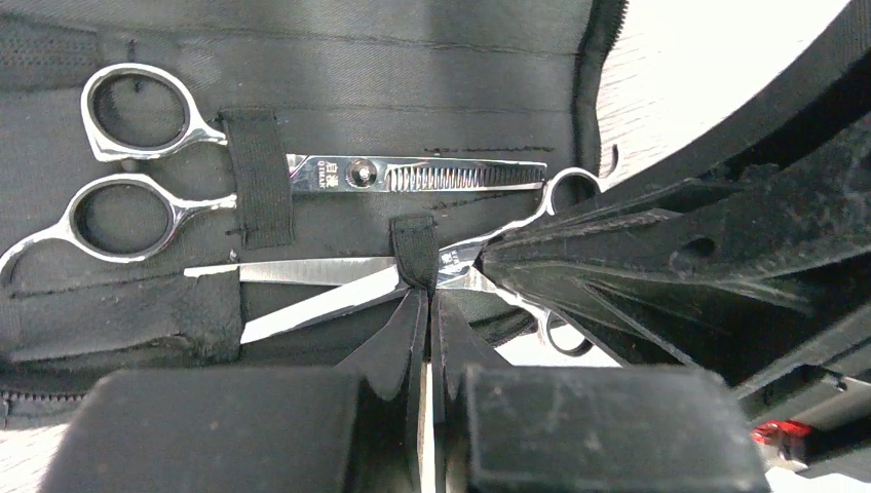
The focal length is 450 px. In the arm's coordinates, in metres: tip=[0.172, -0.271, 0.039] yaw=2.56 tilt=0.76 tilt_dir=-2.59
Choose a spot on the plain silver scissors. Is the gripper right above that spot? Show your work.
Plain silver scissors: pixel (308, 272)
Spot straight below the gripper: (412, 290)
Offset right in the image ~ -0.036 m
Offset up in the image ~ 0.010 m
Image right, in the arm's axes = (cos(yaw), sin(yaw)) = (cos(2.56), sin(2.56)) = (-0.836, 0.549)
Image up, in the arm's axes = (-sin(yaw), cos(yaw)) = (-0.549, -0.836)
Move = offset right * image right + offset up * image up = -0.036 * (-0.836, 0.549) + 0.010 * (-0.549, -0.836) = (0.025, -0.028) m
Target = tip + move = (0.172, -0.271) + (0.025, -0.028) = (0.197, -0.299) m
Distance to move = sqrt(0.025**2 + (-0.028)**2) = 0.038 m
Lined up (within 0.02 m)? 0.038 >= 0.02, so no
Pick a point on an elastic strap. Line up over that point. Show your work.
Elastic strap: pixel (257, 175)
Spot straight below the gripper: (412, 290)
Offset right in the image ~ -0.050 m
Offset up in the image ~ 0.042 m
Image right, in the arm's axes = (cos(yaw), sin(yaw)) = (cos(2.56), sin(2.56)) = (-0.836, 0.549)
Image up, in the arm's axes = (-sin(yaw), cos(yaw)) = (-0.549, -0.836)
Move = offset right * image right + offset up * image up = -0.050 * (-0.836, 0.549) + 0.042 * (-0.549, -0.836) = (0.019, -0.063) m
Target = tip + move = (0.172, -0.271) + (0.019, -0.063) = (0.191, -0.334) m
Distance to move = sqrt(0.019**2 + (-0.063)**2) = 0.066 m
Lined up already (within 0.02 m)? 0.066 >= 0.02, so no
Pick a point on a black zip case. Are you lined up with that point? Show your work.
Black zip case: pixel (411, 62)
Spot straight below the gripper: (412, 290)
Offset right in the image ~ 0.001 m
Offset up in the image ~ 0.080 m
Image right, in the arm's axes = (cos(yaw), sin(yaw)) = (cos(2.56), sin(2.56)) = (-0.836, 0.549)
Image up, in the arm's axes = (-sin(yaw), cos(yaw)) = (-0.549, -0.836)
Move = offset right * image right + offset up * image up = 0.001 * (-0.836, 0.549) + 0.080 * (-0.549, -0.836) = (-0.045, -0.066) m
Target = tip + move = (0.172, -0.271) + (-0.045, -0.066) = (0.127, -0.337) m
Distance to move = sqrt((-0.045)**2 + (-0.066)**2) = 0.080 m
Lined up (within 0.02 m)? 0.080 >= 0.02, so no
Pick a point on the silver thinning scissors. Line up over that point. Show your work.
Silver thinning scissors: pixel (411, 173)
Spot straight below the gripper: (412, 290)
Offset right in the image ~ 0.001 m
Offset up in the image ~ 0.042 m
Image right, in the arm's axes = (cos(yaw), sin(yaw)) = (cos(2.56), sin(2.56)) = (-0.836, 0.549)
Image up, in the arm's axes = (-sin(yaw), cos(yaw)) = (-0.549, -0.836)
Move = offset right * image right + offset up * image up = 0.001 * (-0.836, 0.549) + 0.042 * (-0.549, -0.836) = (-0.024, -0.035) m
Target = tip + move = (0.172, -0.271) + (-0.024, -0.035) = (0.148, -0.306) m
Distance to move = sqrt((-0.024)**2 + (-0.035)**2) = 0.042 m
Lined up already (within 0.02 m)? 0.042 >= 0.02, so no
